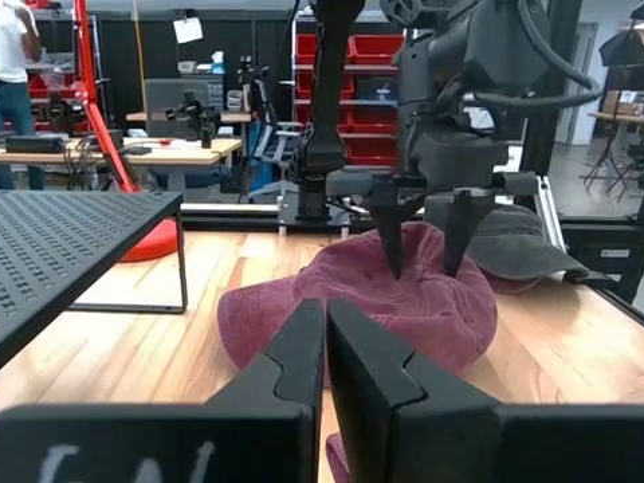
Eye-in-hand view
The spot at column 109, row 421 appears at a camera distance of 0.03 metres.
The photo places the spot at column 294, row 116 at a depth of 4.51 metres.
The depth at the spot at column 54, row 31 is 3.16 metres.
